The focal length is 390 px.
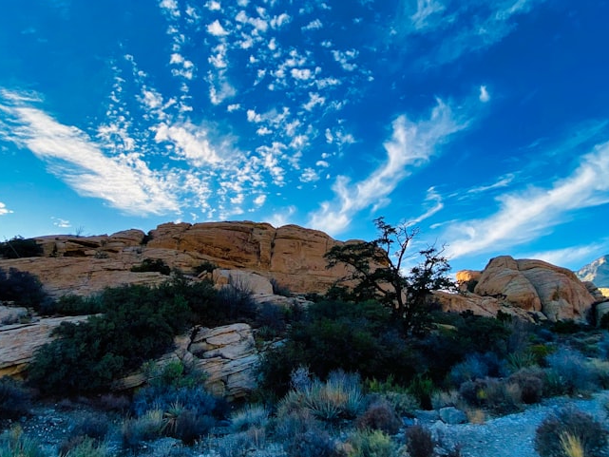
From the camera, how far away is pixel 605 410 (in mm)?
7605

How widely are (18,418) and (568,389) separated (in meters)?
12.4

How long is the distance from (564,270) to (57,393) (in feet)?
178

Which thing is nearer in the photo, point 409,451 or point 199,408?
point 409,451

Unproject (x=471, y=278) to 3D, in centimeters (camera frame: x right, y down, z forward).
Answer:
(2226, 667, 5525)

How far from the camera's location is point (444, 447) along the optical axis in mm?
6333

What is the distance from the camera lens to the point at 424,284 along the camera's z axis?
19.0 metres

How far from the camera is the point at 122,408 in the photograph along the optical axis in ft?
32.6

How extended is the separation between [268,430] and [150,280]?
1575 centimetres

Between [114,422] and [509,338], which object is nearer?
[114,422]

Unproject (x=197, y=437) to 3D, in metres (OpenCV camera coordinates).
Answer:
(-2.16, 4.11, 7.95)

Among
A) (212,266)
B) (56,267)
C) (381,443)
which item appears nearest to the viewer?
(381,443)

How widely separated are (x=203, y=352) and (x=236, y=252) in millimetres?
26372

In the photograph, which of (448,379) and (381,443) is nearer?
(381,443)

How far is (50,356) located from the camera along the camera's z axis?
10398mm

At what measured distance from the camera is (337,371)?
10787mm

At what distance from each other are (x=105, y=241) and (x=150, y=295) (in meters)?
22.9

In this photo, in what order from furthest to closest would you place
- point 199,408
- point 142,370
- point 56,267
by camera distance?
point 56,267, point 142,370, point 199,408

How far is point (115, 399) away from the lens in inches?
398

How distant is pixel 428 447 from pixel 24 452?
5750 mm

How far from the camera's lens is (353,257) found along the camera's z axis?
69.1ft

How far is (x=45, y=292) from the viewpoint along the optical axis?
17390 millimetres

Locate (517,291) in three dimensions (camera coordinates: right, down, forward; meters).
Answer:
(22.18, 6.49, 43.56)
